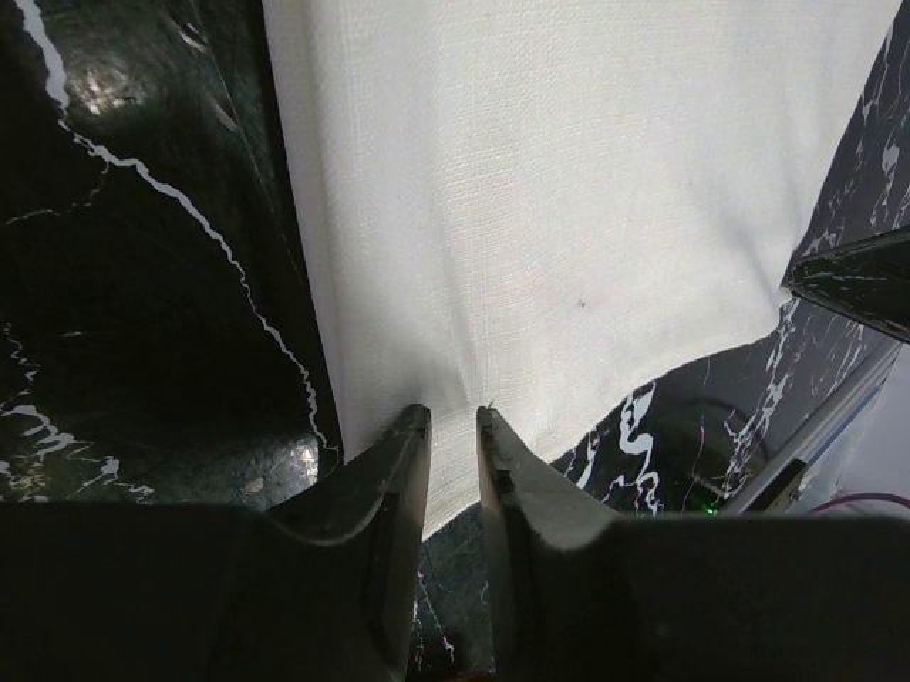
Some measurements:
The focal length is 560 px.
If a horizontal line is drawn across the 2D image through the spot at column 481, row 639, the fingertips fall above it.
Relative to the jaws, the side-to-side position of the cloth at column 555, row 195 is 3 cm to the right.
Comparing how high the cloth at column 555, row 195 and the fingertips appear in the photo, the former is higher.
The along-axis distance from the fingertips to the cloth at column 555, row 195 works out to 4 cm.
